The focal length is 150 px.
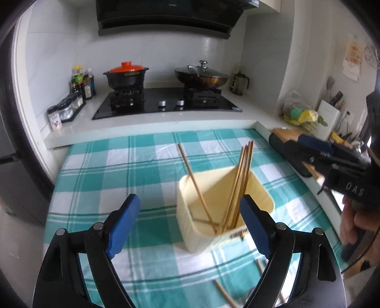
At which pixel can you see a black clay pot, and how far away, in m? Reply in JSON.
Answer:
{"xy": [125, 77], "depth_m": 0.588}

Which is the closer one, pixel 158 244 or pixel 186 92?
pixel 158 244

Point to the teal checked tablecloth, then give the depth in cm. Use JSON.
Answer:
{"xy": [133, 166], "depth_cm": 44.0}

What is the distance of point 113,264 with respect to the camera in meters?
0.216

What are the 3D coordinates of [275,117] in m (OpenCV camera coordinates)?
(0.524, -0.235, 0.756)

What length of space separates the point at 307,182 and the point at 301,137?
397 mm

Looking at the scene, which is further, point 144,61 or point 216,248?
point 144,61

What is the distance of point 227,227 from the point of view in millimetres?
293

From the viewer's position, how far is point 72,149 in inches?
18.03

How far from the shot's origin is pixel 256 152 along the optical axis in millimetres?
562

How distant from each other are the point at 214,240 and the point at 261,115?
0.759m

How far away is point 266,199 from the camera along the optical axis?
0.819ft

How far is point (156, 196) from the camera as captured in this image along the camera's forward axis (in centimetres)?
36.8

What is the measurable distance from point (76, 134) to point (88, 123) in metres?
0.079

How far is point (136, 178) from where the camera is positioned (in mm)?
405

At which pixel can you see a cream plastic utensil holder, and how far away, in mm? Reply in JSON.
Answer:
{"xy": [220, 208], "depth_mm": 349}

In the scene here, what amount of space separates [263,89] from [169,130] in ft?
2.402

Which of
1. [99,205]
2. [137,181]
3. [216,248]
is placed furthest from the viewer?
[137,181]

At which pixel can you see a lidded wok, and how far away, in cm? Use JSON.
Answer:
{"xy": [201, 75], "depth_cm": 63.5}

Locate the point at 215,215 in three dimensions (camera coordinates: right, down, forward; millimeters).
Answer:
(66, 144, 337)

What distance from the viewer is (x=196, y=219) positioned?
1.070ft
